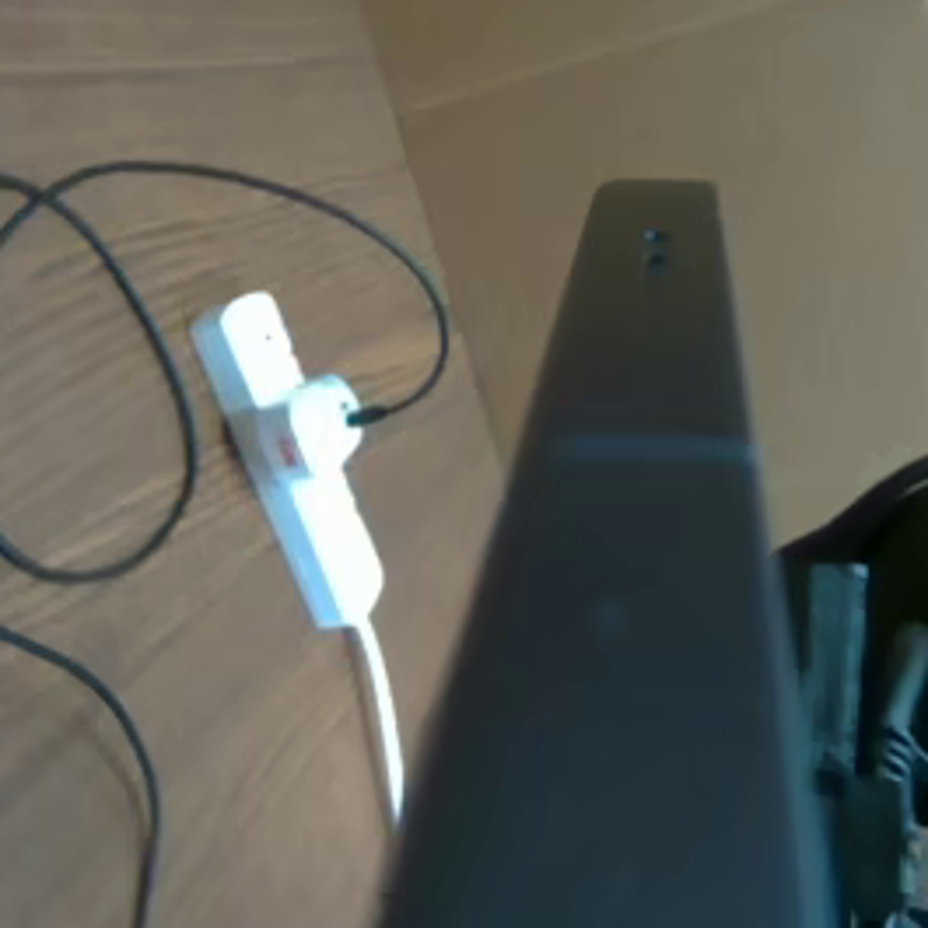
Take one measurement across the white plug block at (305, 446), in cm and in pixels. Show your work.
Actual size: about 20.2 cm
Edge pixels: (241, 298), (373, 599)
Size in pixels = sqrt((373 - 241)^2 + (599 - 298)^2) = 329 px
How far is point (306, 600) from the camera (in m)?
0.691
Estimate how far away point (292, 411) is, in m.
0.628
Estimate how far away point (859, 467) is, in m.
0.951
